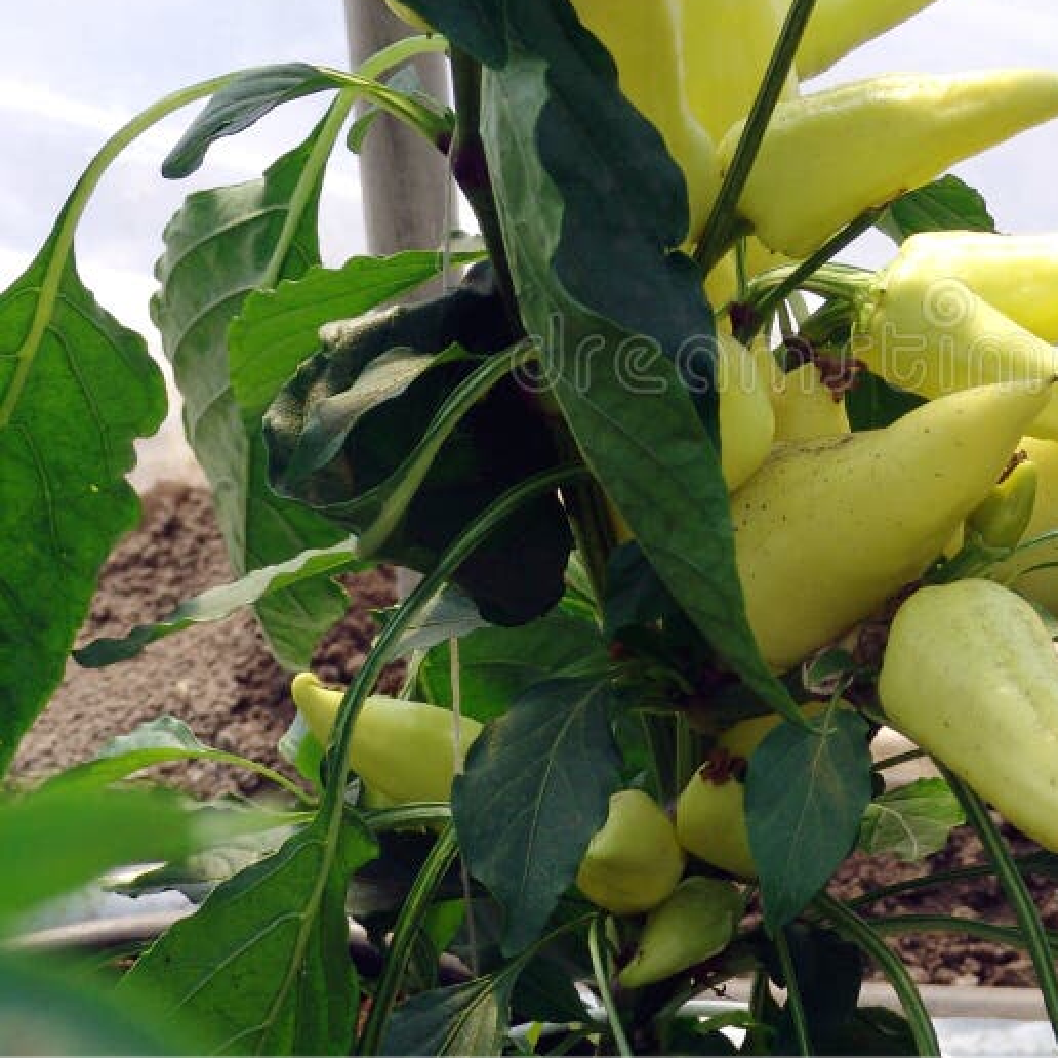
Query: Next, the distance between the spot at pixel x=431, y=517 and the elongated pepper seen at x=882, y=142. I need it in cm.
Result: About 14.9 cm, straight-line.
Query: What's the difference between how far the metal pole seen at x=390, y=142 is and how far the plant stem seen at x=774, y=76 is from the camera? I need it in cm.
Result: Close to 62.5 cm.
Query: hey which is further back, the spot at pixel x=156, y=42 or the elongated pepper seen at x=882, y=142
Result: the spot at pixel x=156, y=42
Query: Is it the spot at pixel x=76, y=331 or the green leaf seen at x=599, y=331 that's farther from the camera?
Result: The spot at pixel x=76, y=331 is further away.
Query: Kindly provide the distance between the green leaf seen at x=599, y=331 and the metal pole seen at x=390, y=142. I need it in cm.
Result: Around 72.5 cm.
Query: Measured from the camera, is the spot at pixel x=431, y=517 farther than the spot at pixel x=308, y=614? Yes or no?
Result: No.
